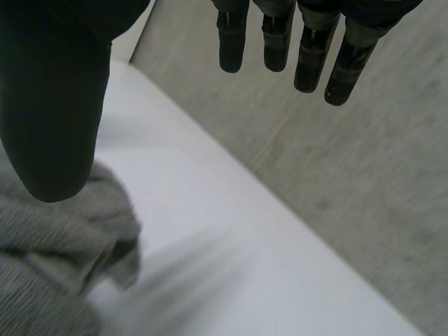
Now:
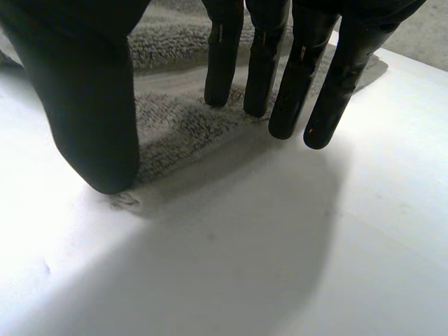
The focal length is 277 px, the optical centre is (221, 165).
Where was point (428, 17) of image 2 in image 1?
[351, 229]
